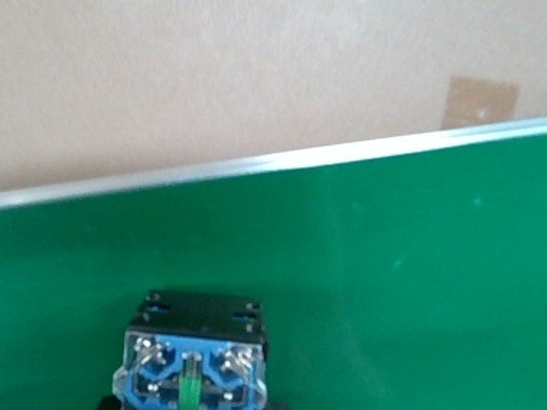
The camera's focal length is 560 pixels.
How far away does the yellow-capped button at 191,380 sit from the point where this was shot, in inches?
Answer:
5.3
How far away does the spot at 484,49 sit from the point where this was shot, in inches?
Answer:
9.0
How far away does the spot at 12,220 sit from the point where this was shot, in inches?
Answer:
5.9
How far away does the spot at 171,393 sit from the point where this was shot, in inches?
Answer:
5.3
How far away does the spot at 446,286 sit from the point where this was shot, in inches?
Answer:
6.7
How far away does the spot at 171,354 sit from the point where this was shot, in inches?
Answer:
5.4
